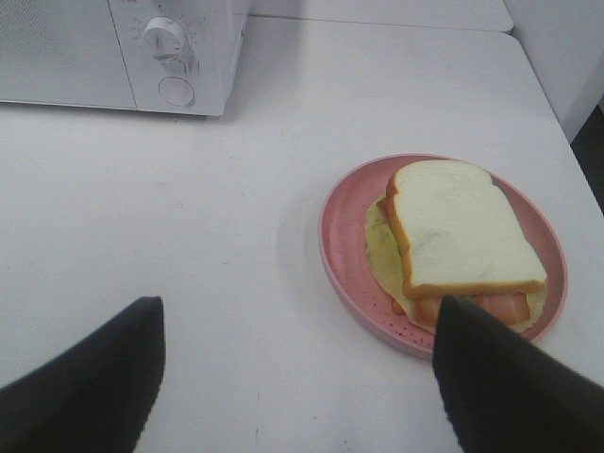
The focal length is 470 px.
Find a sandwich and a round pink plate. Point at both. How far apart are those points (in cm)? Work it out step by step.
Sandwich: at (444, 233), depth ≈ 38.6 cm
Round pink plate: at (343, 221), depth ≈ 44.0 cm
Gap in the image plane ≈ 7.8 cm
Depth gap = 44.0 − 38.6 = 5.4 cm
Distance = √(gap in the image plane² + depth gap²) = √(7.8² + 5.4²) = 9.5 cm
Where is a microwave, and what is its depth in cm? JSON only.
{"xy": [145, 56], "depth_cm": 45.9}
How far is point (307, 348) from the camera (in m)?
0.37
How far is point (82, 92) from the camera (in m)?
0.50
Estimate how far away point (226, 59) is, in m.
0.50
